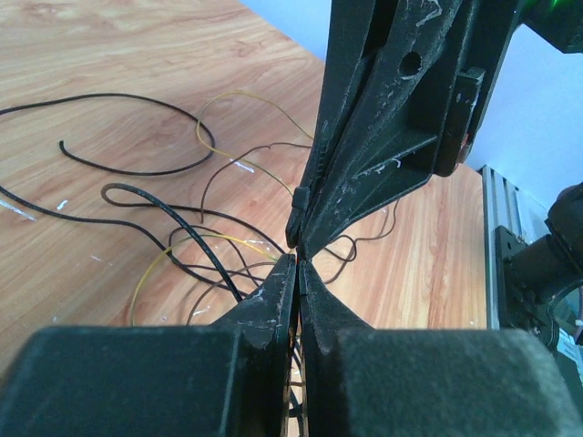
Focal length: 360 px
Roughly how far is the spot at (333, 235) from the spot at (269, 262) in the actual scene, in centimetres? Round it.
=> 14 centimeters
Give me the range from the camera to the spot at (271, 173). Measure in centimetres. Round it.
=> 36 centimeters
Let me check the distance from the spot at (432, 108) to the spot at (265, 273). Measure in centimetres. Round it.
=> 17 centimeters
